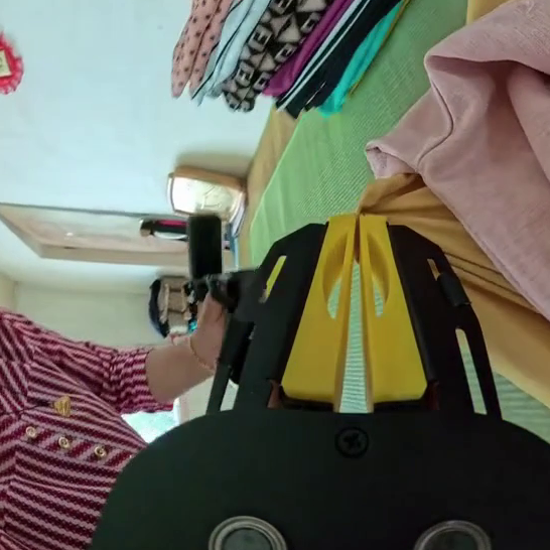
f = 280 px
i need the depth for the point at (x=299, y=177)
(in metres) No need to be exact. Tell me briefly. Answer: 0.6 m, roughly.
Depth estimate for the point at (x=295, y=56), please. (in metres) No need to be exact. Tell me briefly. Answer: It's 0.3 m away.
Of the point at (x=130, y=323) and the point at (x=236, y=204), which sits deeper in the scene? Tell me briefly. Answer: That's the point at (x=130, y=323).
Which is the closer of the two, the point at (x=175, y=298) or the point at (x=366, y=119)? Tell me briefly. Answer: The point at (x=366, y=119) is the nearer one.
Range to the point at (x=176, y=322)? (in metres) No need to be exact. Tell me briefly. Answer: 2.5 m, roughly.
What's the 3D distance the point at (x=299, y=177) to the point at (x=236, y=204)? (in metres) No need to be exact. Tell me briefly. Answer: About 0.7 m.
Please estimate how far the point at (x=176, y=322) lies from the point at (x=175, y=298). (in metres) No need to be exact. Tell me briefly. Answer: They're about 0.2 m apart.
